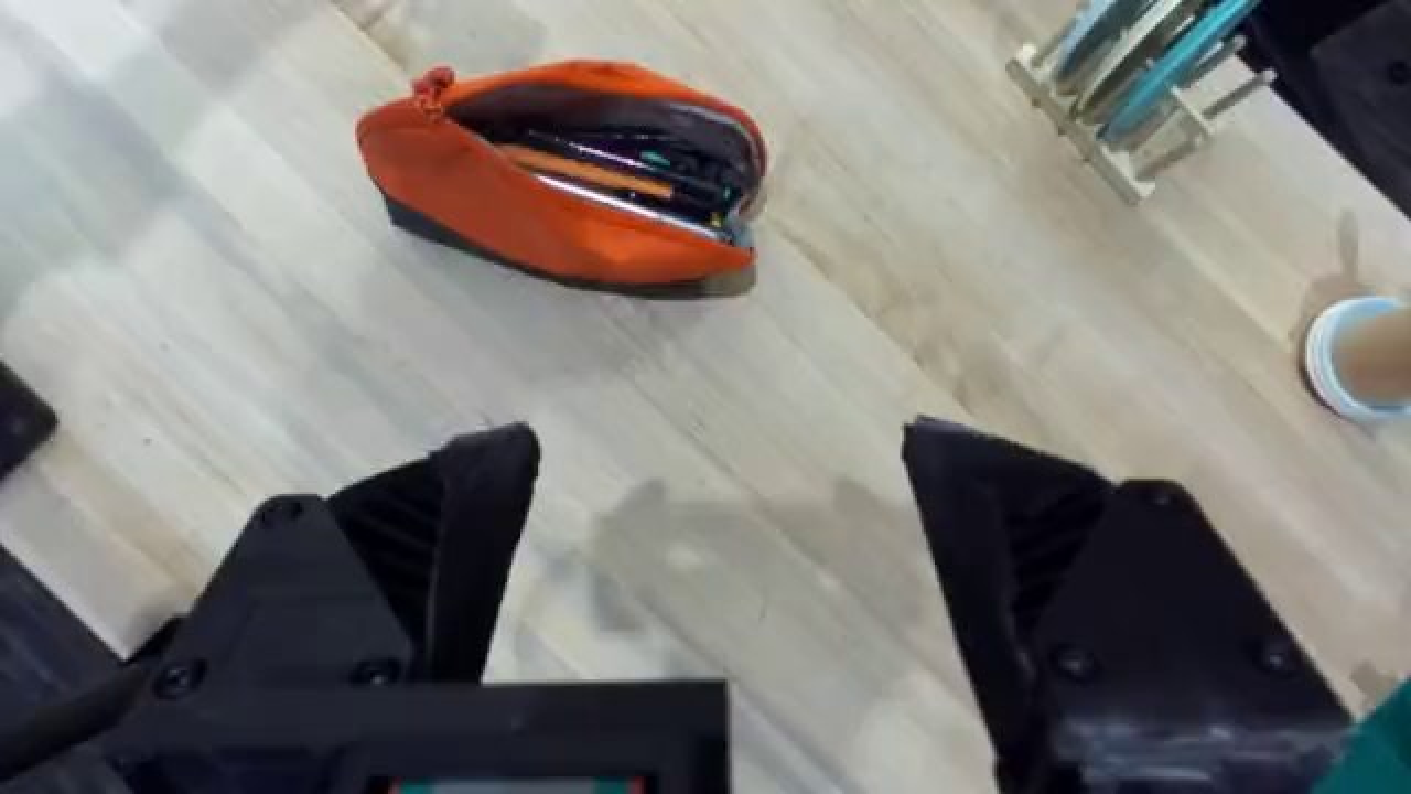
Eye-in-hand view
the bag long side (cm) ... 22.6
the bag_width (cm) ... 11.8
